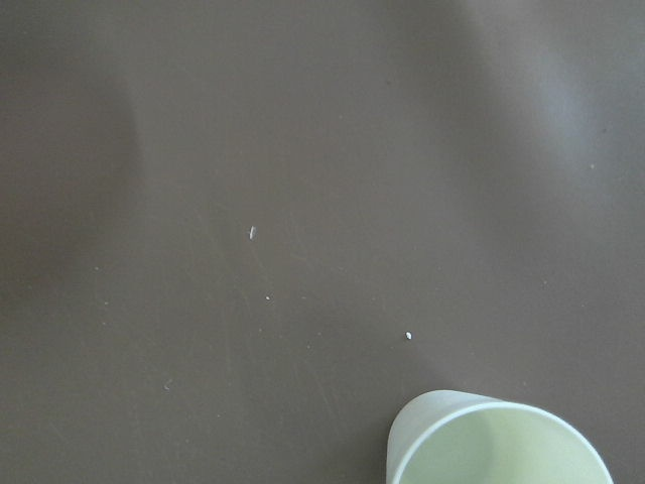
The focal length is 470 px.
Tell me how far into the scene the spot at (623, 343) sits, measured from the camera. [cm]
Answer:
24 cm
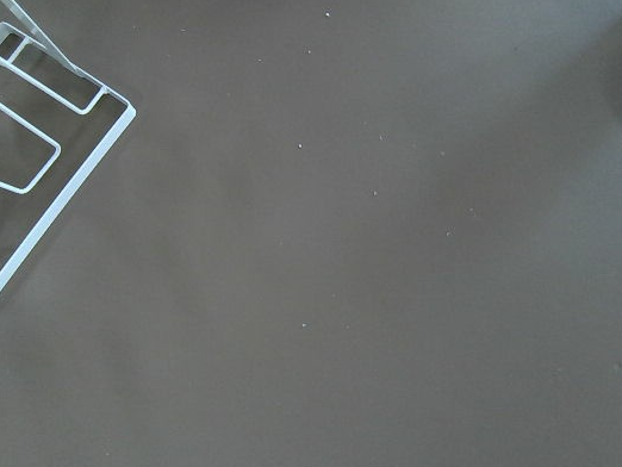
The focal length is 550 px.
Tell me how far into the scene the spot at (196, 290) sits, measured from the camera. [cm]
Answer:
39 cm
